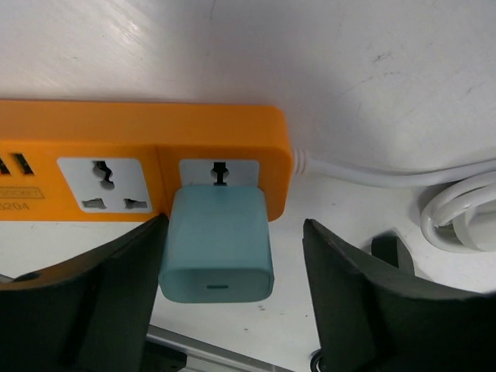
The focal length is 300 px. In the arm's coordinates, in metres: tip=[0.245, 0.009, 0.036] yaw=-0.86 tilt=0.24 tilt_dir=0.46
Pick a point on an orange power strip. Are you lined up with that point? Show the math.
Orange power strip: at (116, 132)
Going straight down, the gripper lands at: (234, 224)
Offset right in the image ≈ -0.046 m
Offset up in the image ≈ 0.050 m
Image right, in the arm's axes = (cos(yaw), sin(yaw)) = (cos(-0.86), sin(-0.86)) = (0.652, -0.758)
Image up, in the arm's axes = (-sin(yaw), cos(yaw)) = (0.758, 0.652)
Move = offset right * image right + offset up * image up = -0.046 * (0.652, -0.758) + 0.050 * (0.758, 0.652) = (0.008, 0.067) m
Target = tip + move = (0.245, 0.009) + (0.008, 0.067) = (0.253, 0.076) m
Length of the move = sqrt(0.008^2 + 0.067^2) = 0.067 m
Lined up (within 0.02 m)? 0.067 >= 0.02, so no
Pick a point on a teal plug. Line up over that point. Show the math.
Teal plug: at (217, 244)
Going straight down, the gripper lands at: (234, 224)
Offset right in the image ≈ -0.007 m
Offset up in the image ≈ 0.021 m (as if seen from straight overhead; perspective puts the point's pixel below the landing spot)
Image right, in the arm's axes = (cos(yaw), sin(yaw)) = (cos(-0.86), sin(-0.86)) = (0.652, -0.758)
Image up, in the arm's axes = (-sin(yaw), cos(yaw)) = (0.758, 0.652)
Move = offset right * image right + offset up * image up = -0.007 * (0.652, -0.758) + 0.021 * (0.758, 0.652) = (0.011, 0.019) m
Target = tip + move = (0.245, 0.009) + (0.011, 0.019) = (0.256, 0.028) m
Length of the move = sqrt(0.011^2 + 0.019^2) = 0.022 m
Already lined up (within 0.02 m)? 0.022 >= 0.02, so no
